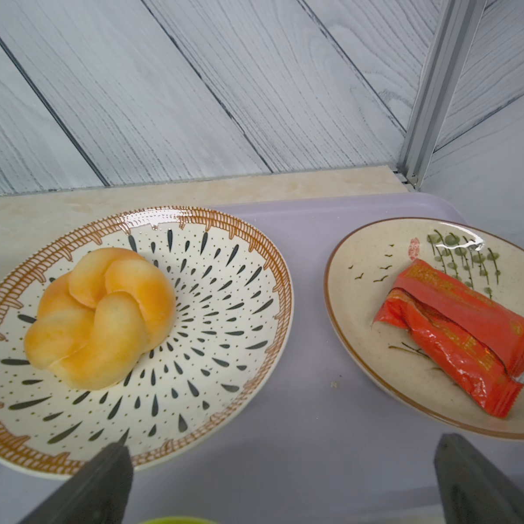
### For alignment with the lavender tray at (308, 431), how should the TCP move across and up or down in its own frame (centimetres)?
2.1 right, 6.2 down

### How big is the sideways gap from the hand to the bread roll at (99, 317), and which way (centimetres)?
10.2 left

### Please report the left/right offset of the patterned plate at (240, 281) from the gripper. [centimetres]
2.5 left

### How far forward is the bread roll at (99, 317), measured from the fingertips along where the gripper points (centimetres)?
8.2

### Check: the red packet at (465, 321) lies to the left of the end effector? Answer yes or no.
No.

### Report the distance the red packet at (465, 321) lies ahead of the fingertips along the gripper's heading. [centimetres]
9.1

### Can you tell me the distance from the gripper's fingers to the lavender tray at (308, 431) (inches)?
3.3

